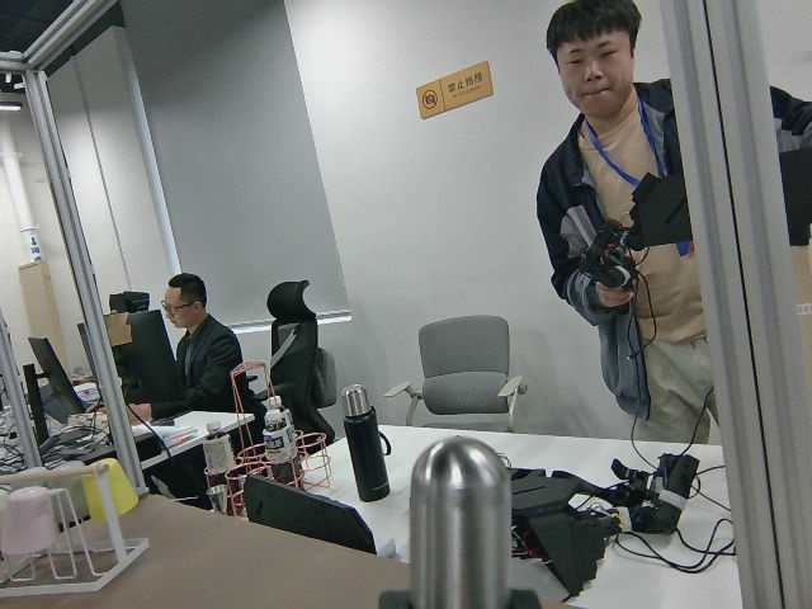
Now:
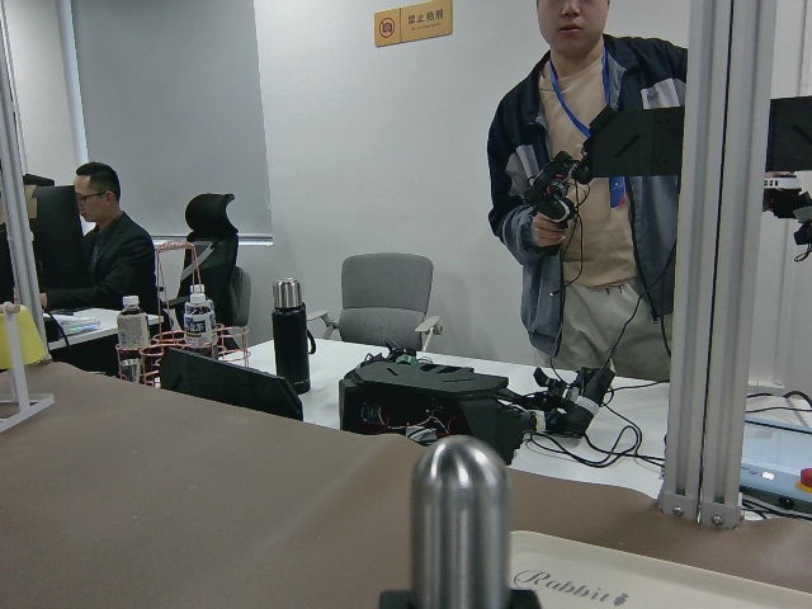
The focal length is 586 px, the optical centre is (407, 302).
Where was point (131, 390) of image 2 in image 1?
[216, 524]
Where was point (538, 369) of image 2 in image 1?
[616, 461]
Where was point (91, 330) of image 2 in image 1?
[190, 438]
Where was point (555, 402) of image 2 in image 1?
[638, 497]
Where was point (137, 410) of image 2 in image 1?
[221, 550]
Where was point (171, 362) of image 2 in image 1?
[252, 489]
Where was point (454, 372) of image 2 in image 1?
[525, 477]
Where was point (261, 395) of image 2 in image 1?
[333, 525]
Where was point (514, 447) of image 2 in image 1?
[597, 557]
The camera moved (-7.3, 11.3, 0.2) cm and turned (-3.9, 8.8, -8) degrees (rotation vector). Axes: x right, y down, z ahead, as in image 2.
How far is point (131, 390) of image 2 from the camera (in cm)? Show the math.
Match in image 1: (216, 524)
Lens distortion: small
Corrected for the turn = (216, 524) rotated by (3.9, -8.8, 8) degrees = (88, 457)
Parallax in y = 457 - 390 = 67 px
Pixels from centre = 457 - 302 = 155 px
Depth = (focal length * move down - pixels from centre * move ahead) / parallax = (586 * 11.3 - 155 * 0.2) / 67 = (6621.8 - 31) / 67 = 6590.8 / 67 = 98.4 cm
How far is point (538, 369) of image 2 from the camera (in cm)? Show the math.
Match in image 1: (616, 461)
Lens distortion: small
Corrected for the turn = (616, 461) rotated by (3.9, -8.8, 8) degrees = (497, 434)
Parallax in y = 434 - 369 = 65 px
Pixels from centre = 434 - 302 = 132 px
Depth = (focal length * move down - pixels from centre * move ahead) / parallax = (586 * 11.3 - 132 * 0.2) / 65 = (6621.8 - 26.4) / 65 = 6595.4 / 65 = 101.5 cm
